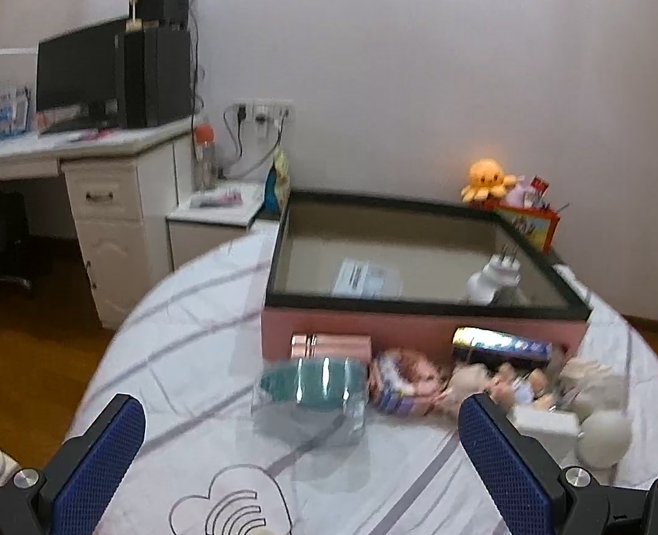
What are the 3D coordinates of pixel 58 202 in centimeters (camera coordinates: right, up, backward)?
(-145.5, 38.1, -165.6)

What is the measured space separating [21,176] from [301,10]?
119.8 cm

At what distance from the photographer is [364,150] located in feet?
4.686

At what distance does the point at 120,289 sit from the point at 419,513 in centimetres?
129.7

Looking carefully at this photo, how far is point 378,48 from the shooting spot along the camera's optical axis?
123.8 centimetres

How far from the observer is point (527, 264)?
38.8 cm

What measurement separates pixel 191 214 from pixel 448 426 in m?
1.176

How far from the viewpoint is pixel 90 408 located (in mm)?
210

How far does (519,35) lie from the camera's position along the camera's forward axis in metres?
1.134

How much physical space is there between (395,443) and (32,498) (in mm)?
208

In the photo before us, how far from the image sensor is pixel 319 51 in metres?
1.264

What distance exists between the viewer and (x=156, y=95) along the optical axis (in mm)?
1089

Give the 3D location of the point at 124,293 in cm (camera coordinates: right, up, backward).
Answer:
(-72.5, -8.4, -120.5)

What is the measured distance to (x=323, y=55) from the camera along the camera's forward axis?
126.9 centimetres

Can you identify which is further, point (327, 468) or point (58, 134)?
point (58, 134)

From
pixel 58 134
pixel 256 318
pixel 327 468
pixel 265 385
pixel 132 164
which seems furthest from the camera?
pixel 58 134

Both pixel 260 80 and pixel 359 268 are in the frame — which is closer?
pixel 359 268

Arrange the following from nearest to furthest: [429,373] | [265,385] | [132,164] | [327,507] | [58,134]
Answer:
[327,507]
[265,385]
[429,373]
[132,164]
[58,134]

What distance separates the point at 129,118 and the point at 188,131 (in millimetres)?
247

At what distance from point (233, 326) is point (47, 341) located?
1.356 meters

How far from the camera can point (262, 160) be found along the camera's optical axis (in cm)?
146.5

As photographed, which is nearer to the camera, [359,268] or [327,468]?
[327,468]

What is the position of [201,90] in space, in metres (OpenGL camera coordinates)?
(-0.503, 0.729, -1.358)
